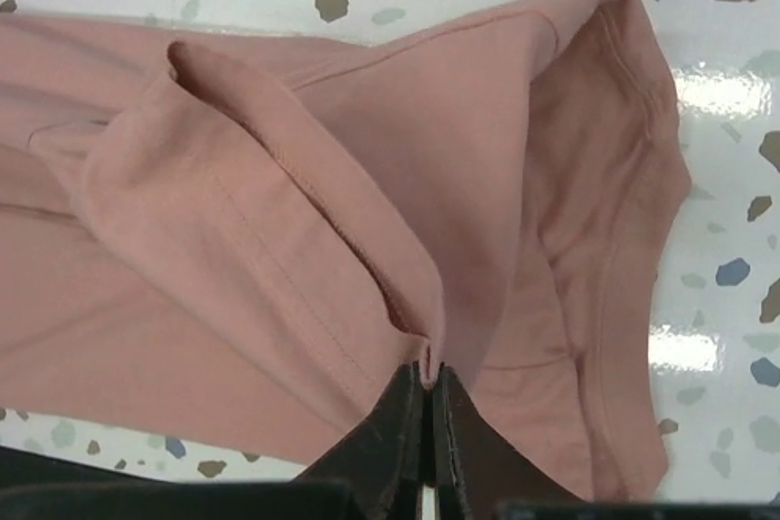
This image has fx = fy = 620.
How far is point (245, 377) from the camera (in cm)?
34.9
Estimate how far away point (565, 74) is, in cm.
28.3
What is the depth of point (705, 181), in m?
0.28
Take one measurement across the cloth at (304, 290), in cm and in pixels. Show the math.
Real span: about 22.0 cm
Edges: (304, 38), (304, 461)
Span in pixels = 461 - 38 = 423 px
